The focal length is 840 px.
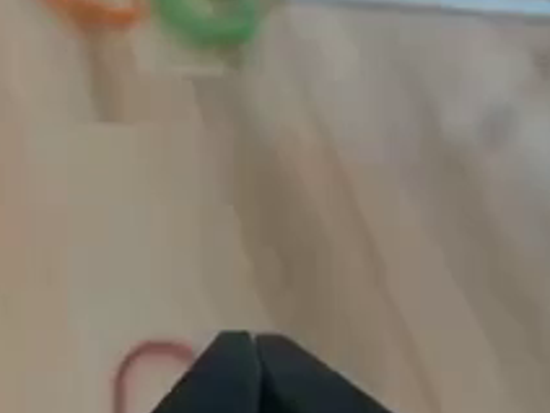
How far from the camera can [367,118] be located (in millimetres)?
368

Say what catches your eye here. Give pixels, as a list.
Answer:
- reddish rubber band (138, 385)

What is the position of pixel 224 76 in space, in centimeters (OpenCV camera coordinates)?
(-2.2, -5.3, 34.8)

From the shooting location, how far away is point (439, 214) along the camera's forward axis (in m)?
0.351

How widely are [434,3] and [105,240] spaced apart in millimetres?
242

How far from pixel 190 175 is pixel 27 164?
6.0 cm

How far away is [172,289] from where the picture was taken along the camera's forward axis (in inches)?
10.87

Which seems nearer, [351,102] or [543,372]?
[543,372]

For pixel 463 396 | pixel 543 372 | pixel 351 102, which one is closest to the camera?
pixel 463 396

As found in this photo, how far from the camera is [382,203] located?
0.341 meters

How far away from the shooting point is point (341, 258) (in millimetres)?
315

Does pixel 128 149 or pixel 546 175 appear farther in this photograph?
pixel 546 175

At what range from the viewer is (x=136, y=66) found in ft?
1.088

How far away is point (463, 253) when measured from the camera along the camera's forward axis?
1.122ft

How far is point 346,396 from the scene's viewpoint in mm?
86

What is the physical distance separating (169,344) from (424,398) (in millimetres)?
91

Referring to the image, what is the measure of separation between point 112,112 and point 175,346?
0.097 metres

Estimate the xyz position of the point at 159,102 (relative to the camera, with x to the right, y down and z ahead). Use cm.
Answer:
(-4.6, -4.0, 32.4)
